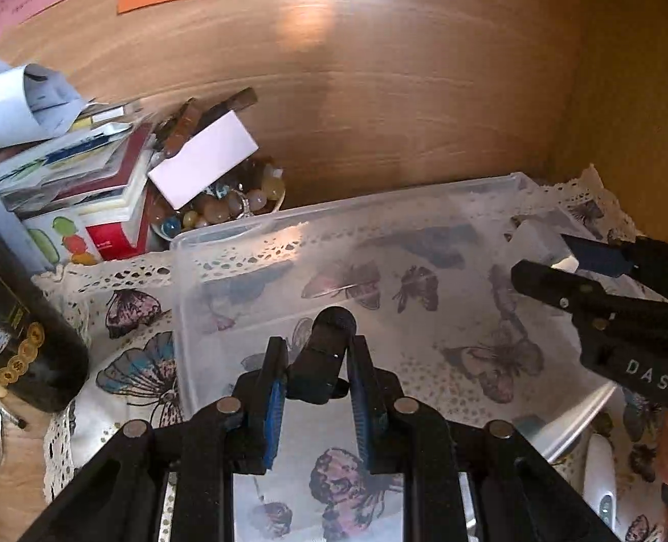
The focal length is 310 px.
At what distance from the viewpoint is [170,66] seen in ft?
0.594

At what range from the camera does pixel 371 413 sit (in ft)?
0.245

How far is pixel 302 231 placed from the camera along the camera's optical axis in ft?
0.768

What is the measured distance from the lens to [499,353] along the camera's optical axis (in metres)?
0.184

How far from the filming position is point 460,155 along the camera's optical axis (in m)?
0.333

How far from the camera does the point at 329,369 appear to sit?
4.10 inches

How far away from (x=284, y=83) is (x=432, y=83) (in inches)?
5.73

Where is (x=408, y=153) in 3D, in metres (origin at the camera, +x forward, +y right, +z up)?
(0.313, 0.080, 0.126)

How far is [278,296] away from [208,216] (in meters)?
0.073

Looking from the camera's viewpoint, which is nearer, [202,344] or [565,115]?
[202,344]

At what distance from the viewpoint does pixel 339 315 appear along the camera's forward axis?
0.130 m

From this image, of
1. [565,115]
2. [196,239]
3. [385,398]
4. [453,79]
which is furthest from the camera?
[565,115]

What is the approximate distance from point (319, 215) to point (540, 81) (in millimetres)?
358

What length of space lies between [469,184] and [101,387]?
27.3cm

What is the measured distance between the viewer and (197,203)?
0.199 metres

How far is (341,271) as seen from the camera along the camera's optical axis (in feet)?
0.751

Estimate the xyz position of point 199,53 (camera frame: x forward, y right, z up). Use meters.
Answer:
(0.183, -0.102, 0.169)

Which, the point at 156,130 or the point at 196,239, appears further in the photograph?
the point at 156,130

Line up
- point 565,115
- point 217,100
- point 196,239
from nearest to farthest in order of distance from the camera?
point 196,239, point 217,100, point 565,115

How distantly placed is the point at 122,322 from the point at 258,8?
0.251m

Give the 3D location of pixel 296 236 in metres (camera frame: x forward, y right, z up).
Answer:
(0.230, -0.028, 0.026)

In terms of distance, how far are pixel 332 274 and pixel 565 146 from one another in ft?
1.293

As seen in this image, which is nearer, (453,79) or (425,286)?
(425,286)
